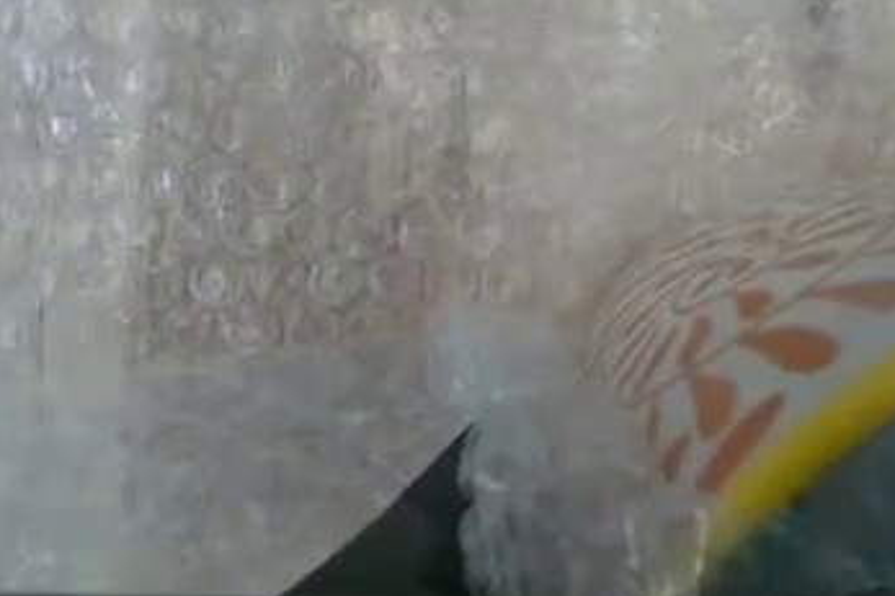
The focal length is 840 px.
Prompt: Going by the picture from the wrist, should the gripper shift up or shift down to point at the bubble wrap at (171,86)?
Options: down | up
Response: up

Prompt: Compute the depth of the bubble wrap at (171,86) in camera coordinates.
Options: 23.1 centimetres | 9.1 centimetres | 14.5 centimetres | 5.7 centimetres
Response: 14.5 centimetres

Prompt: which way to nudge the arm for the bubble wrap at (171,86), left or right
Options: right | left
Response: left

